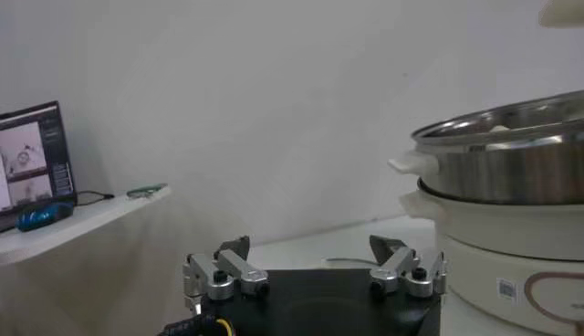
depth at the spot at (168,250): 82.5 centimeters
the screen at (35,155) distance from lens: 71.8 centimeters
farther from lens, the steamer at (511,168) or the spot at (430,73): The spot at (430,73)
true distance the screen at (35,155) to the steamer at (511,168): 94.2 centimeters
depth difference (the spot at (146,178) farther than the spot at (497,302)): 47.3 centimeters
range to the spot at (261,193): 76.7 centimeters
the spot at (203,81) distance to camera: 74.2 centimeters
